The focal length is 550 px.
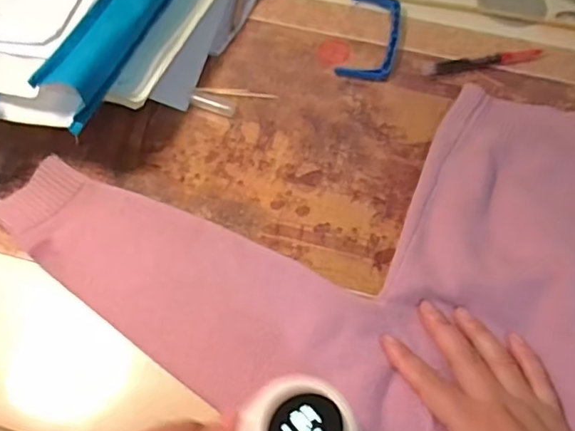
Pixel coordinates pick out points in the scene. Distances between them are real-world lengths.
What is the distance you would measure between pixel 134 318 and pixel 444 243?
22.0 centimetres

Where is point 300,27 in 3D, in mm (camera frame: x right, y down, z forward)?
(12, -180, 535)

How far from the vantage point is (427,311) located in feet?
1.197

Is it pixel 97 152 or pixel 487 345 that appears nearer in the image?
pixel 487 345

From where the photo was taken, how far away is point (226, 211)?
421mm

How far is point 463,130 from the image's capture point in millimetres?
456

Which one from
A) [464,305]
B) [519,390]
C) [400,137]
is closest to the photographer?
[519,390]

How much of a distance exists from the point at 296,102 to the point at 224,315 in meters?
0.206

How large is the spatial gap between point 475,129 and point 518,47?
120 mm

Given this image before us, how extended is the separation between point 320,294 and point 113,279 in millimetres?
143

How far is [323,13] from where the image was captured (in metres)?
0.544

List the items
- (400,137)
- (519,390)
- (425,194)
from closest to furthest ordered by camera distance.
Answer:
(519,390) < (425,194) < (400,137)

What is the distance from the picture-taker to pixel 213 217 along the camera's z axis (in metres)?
0.417

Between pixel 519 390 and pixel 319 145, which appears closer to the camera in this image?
pixel 519 390

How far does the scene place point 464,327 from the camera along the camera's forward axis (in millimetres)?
361

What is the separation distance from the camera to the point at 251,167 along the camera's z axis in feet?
1.456

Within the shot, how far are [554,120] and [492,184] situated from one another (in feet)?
0.330

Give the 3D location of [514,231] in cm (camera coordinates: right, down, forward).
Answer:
(16.2, 1.1, 39.6)

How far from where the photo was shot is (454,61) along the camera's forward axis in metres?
0.508

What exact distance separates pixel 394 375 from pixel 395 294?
54 millimetres

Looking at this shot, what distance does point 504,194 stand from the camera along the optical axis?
1.374ft

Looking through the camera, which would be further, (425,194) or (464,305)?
(425,194)

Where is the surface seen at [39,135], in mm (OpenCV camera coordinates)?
(-197, -63, 440)
